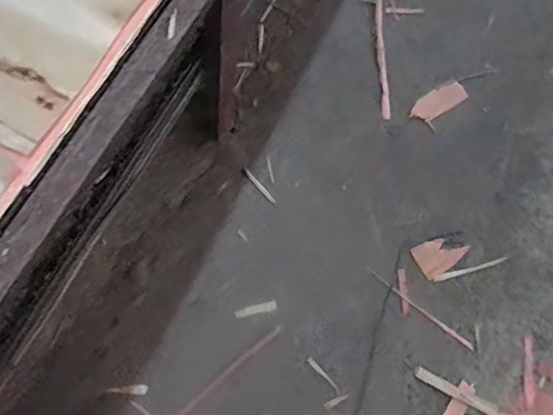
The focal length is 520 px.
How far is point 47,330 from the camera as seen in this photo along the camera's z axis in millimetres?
1352

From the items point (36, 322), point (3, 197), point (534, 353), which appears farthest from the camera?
point (534, 353)

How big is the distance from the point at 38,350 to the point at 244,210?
669 mm

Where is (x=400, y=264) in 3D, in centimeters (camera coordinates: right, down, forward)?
(37.2, 17.0, 155.3)

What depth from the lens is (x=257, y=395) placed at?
54.99 inches

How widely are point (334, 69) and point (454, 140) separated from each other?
46.4cm

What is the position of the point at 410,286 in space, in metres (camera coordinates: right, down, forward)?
(0.406, 0.239, 1.574)

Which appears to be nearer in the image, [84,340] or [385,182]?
[84,340]

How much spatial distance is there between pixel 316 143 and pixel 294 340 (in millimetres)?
616

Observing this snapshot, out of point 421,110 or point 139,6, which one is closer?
point 139,6

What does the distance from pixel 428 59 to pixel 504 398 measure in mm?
1120

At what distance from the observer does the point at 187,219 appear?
60.19 inches

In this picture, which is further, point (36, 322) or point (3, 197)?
point (36, 322)

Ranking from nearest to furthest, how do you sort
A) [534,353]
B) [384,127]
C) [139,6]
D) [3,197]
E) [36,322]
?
1. [3,197]
2. [139,6]
3. [36,322]
4. [534,353]
5. [384,127]

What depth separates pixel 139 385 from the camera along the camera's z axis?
1.34m

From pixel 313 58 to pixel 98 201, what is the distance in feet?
3.27

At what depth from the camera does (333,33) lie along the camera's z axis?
5.944 ft

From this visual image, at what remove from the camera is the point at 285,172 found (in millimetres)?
1605

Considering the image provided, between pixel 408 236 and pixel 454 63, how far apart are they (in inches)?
27.01

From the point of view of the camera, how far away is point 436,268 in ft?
5.13

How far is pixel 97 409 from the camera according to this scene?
130.4 cm

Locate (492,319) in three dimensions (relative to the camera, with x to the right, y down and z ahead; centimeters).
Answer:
(64.0, 33.1, 153.5)

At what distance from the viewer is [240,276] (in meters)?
1.50
